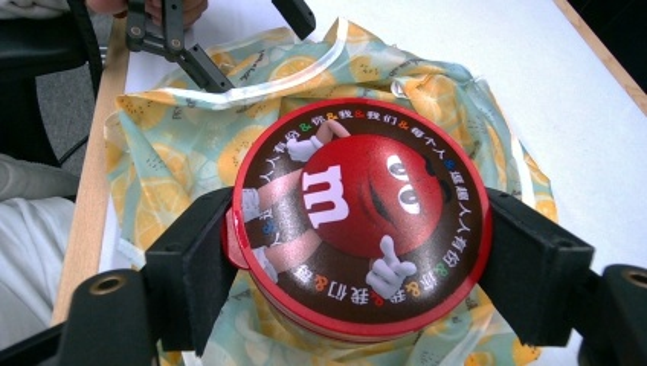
I'm curious how wide the round red candy tin is.
Somewhere near 2.6 inches.

camera to the round red candy tin distance pls
Approximately 3.2 inches.

